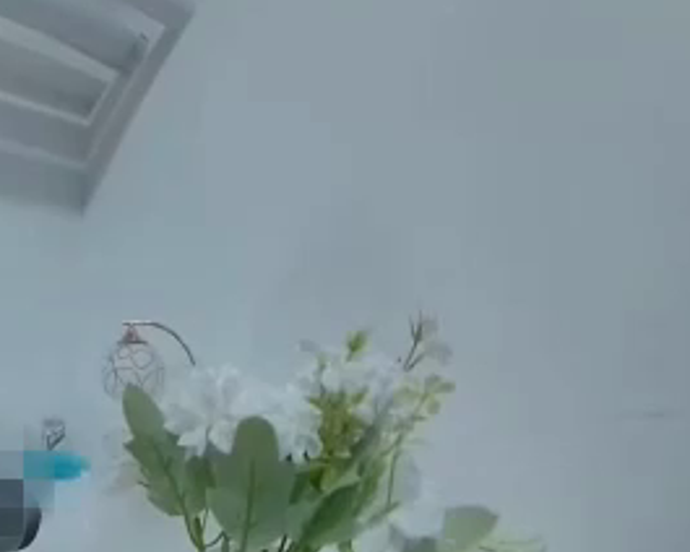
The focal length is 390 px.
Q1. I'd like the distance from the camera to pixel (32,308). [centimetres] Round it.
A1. 79cm.

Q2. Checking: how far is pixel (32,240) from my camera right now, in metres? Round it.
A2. 0.85m.

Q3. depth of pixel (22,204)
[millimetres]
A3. 857mm.

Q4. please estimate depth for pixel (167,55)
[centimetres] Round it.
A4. 66cm.

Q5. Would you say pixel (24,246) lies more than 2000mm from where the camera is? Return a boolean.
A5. False

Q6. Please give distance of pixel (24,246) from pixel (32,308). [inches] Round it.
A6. 7in.

